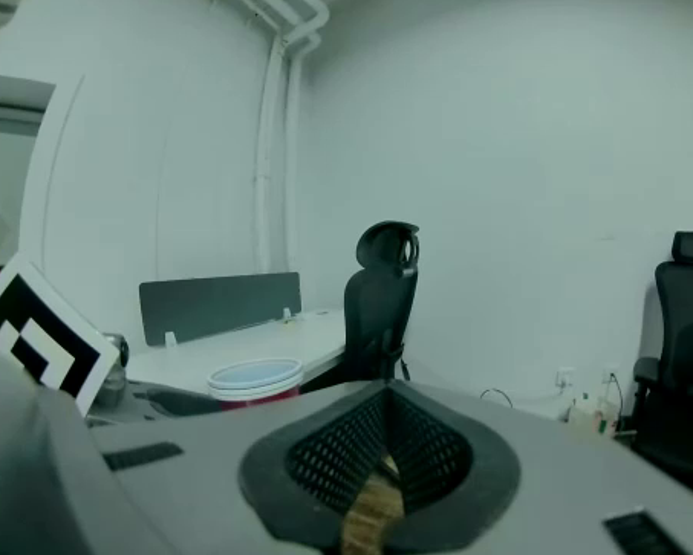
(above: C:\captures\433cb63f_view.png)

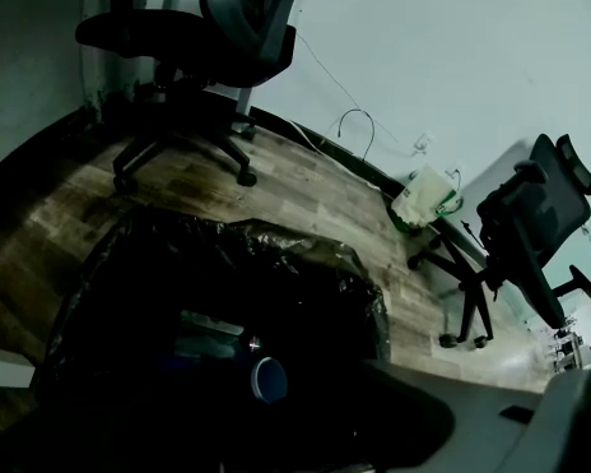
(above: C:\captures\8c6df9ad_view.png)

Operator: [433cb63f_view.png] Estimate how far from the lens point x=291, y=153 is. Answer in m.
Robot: ~1.39 m
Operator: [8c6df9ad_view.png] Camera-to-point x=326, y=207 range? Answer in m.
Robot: ~0.77 m
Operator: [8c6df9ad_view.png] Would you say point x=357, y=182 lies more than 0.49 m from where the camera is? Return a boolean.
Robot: true
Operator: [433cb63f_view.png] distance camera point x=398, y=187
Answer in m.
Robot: ~1.19 m
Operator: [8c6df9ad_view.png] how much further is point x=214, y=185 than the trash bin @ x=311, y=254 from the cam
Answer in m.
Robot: ~0.43 m
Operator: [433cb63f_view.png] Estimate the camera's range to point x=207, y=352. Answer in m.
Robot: ~0.74 m
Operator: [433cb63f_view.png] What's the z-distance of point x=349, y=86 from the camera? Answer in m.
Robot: ~1.32 m
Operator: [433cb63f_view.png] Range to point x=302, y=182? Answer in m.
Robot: ~1.45 m
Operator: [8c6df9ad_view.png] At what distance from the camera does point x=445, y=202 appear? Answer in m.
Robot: ~0.75 m
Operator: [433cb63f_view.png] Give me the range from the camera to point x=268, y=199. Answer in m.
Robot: ~1.29 m
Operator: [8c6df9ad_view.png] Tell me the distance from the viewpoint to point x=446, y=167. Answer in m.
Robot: ~0.93 m
